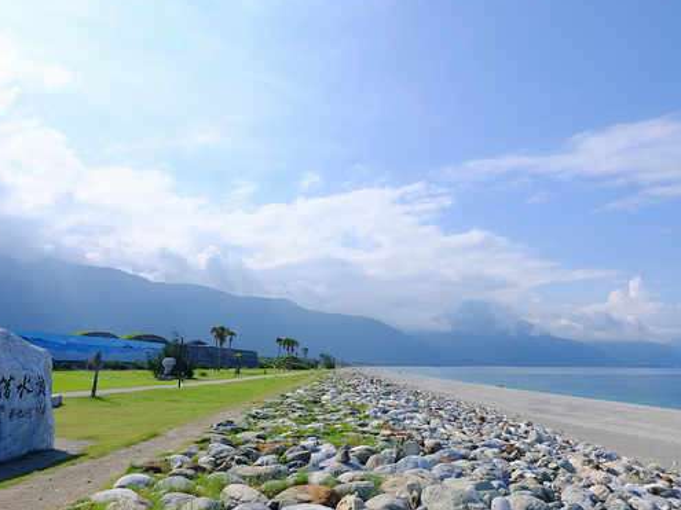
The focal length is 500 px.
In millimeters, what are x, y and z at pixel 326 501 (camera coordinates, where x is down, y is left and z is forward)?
(3478, 132, 7455)

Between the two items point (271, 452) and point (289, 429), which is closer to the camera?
point (271, 452)

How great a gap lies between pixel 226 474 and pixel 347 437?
16.7ft

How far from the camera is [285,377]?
58561 millimetres

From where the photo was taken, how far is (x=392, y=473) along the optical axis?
389 inches

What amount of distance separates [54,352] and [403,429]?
80.5 meters

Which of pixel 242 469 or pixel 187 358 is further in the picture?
pixel 187 358

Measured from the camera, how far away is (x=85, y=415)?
789 inches

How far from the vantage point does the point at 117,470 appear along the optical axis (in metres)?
10.6

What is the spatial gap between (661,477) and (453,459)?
638 centimetres

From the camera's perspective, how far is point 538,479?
34.6 feet

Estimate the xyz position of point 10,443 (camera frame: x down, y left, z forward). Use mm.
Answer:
(3951, 6829, 11818)

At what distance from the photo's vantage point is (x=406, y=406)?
25.9 metres

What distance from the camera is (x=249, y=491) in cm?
776

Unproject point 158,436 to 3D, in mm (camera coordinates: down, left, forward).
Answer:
(4961, 4829, 14866)

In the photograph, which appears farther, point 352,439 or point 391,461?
point 352,439

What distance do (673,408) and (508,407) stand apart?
16.5 metres

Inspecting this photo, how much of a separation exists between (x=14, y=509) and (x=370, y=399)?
22.2 meters

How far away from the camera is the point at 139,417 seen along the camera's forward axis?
19.6 m

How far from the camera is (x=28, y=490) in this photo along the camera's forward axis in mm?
9347

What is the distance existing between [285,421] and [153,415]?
596 centimetres

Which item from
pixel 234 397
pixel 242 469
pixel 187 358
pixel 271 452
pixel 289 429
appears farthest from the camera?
pixel 187 358

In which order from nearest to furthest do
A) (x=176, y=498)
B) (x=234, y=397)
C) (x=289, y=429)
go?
(x=176, y=498)
(x=289, y=429)
(x=234, y=397)
